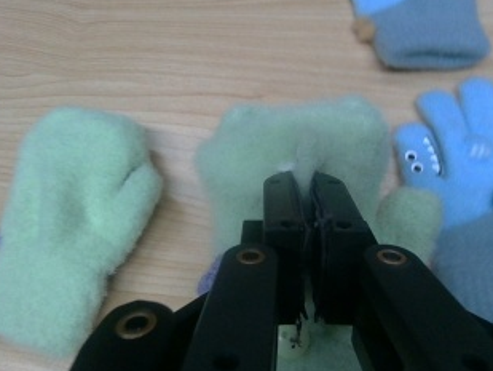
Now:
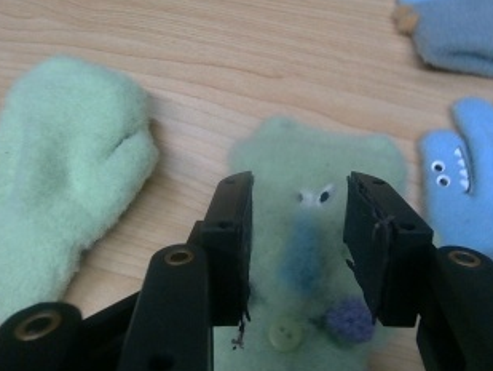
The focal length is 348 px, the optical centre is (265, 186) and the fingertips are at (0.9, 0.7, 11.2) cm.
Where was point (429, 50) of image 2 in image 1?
[389, 54]
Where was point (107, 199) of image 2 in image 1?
[124, 227]
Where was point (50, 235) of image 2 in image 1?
[78, 267]
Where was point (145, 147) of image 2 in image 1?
[151, 177]
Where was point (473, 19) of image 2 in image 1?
[422, 22]
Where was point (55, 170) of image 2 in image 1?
[73, 209]
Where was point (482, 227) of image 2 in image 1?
[456, 203]
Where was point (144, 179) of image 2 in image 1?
[154, 205]
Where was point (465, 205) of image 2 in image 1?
[438, 186]
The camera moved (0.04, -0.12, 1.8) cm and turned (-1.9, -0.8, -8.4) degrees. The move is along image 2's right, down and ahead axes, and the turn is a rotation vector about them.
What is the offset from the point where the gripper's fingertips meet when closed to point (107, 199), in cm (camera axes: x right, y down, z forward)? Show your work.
Match in image 1: (124, 227)
Lens distortion: small
Without the rotation = (124, 227) rotated by (1.9, 0.8, 8.4) degrees = (126, 195)
Parallax in x = 126 − 107 = 19 px
Pixels from centre = 126 − 265 = -139 px
Depth = (focal length × move right − pixels from centre × move ahead) / parallax = (348 × 0.04 − (-139) × 1.8) / 19 = (13.92 − (-250.2)) / 19 = 264.12 / 19 = 13.9 cm
Right of the camera = (x − centre x) × depth / focal length = (107 − 265) × 13.9 / 348 = -6.3 cm
Down from the camera = (y − centre y) × depth / focal length = (199 − 186) × 13.9 / 348 = 0.5 cm
Offset = (right, down, depth) − fingertips = (-6.3, 0.5, 13.9) − (0.9, 0.7, 11.2) = (-7.2, -0.2, 2.7) cm
Between the fingers? no
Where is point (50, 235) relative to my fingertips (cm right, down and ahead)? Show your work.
Match in image 1: (78, 267)
Lens distortion: small
Without the rotation = (78, 267) rotated by (1.9, 0.8, 8.4) degrees = (76, 227)
Parallax in x = 76 − 50 = 26 px
Pixels from centre = 76 − 265 = -189 px
Depth = (focal length × move right − pixels from centre × move ahead) / parallax = (348 × 0.04 − (-189) × 1.8) / 26 = (13.92 − (-340.2)) / 26 = 354.12 / 26 = 13.6 cm
Right of the camera = (x − centre x) × depth / focal length = (50 − 265) × 13.6 / 348 = -8.4 cm
Down from the camera = (y − centre y) × depth / focal length = (235 − 186) × 13.6 / 348 = 1.9 cm
Offset = (right, down, depth) − fingertips = (-8.4, 1.9, 13.6) − (0.9, 0.7, 11.2) = (-9.3, 1.2, 2.4) cm
Between the fingers? no
